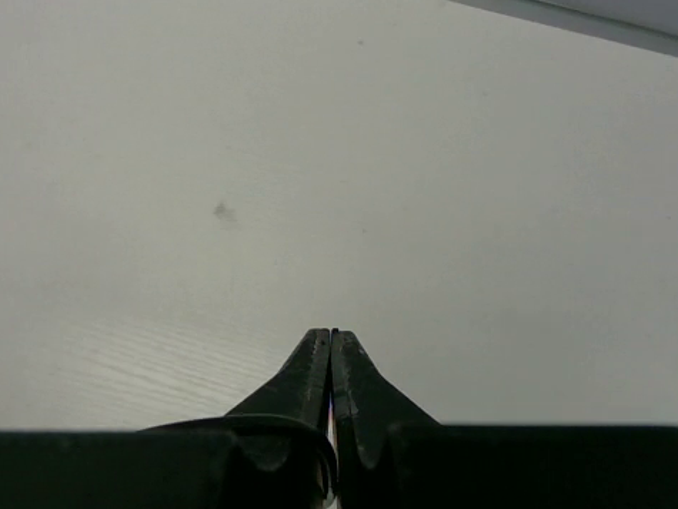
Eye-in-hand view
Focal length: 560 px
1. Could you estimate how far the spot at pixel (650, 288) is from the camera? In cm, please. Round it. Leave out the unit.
43
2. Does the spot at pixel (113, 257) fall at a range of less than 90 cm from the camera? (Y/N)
Y
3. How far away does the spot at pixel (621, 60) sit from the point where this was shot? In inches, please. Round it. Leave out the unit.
20
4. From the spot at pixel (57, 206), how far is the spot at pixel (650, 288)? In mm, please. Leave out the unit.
456
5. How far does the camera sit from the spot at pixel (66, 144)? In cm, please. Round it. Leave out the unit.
44
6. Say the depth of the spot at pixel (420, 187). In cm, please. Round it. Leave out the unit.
45
